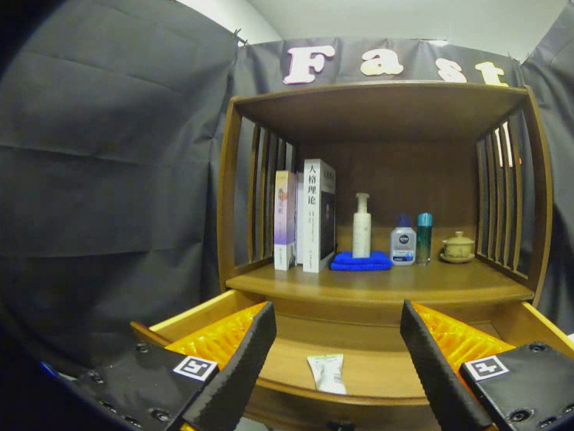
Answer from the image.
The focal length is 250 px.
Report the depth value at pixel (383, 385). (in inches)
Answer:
Somewhere near 9.9 inches.
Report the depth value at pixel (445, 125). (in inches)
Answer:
Somewhere near 17.6 inches.
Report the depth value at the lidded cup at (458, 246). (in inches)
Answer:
Somewhere near 18.7 inches.
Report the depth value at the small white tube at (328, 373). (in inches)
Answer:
Somewhere near 11.7 inches.
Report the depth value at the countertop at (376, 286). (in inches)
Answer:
Somewhere near 15.7 inches.
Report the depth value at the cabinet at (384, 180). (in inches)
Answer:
Somewhere near 25.2 inches.
